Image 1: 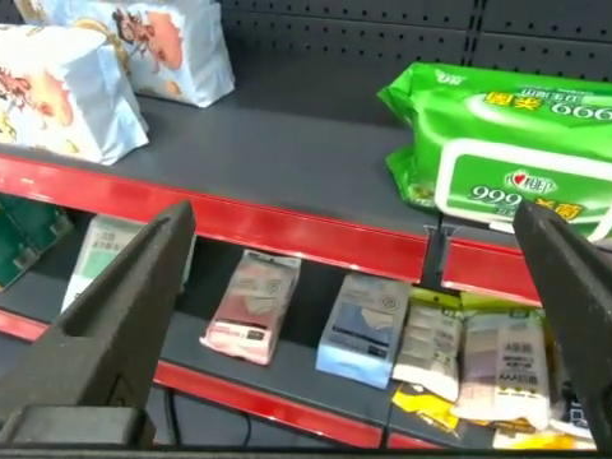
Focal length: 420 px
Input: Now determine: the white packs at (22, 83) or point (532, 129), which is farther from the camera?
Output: The white packs at (22, 83).
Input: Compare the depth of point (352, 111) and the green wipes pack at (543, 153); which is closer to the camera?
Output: The green wipes pack at (543, 153).
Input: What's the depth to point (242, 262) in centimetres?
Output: 80 centimeters.
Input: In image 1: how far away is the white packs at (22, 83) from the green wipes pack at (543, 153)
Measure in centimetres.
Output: 41 centimeters.
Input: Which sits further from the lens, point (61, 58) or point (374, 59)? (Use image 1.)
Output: Point (374, 59).
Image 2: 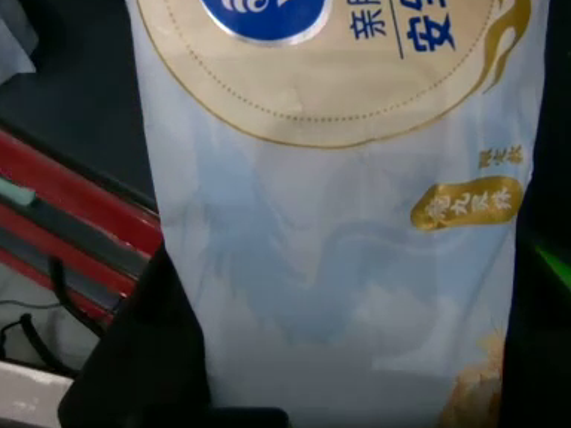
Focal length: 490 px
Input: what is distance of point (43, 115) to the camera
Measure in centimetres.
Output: 36 centimeters.
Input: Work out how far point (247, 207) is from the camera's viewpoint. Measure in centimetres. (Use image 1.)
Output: 35 centimeters.
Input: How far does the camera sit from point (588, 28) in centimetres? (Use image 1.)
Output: 45 centimeters.
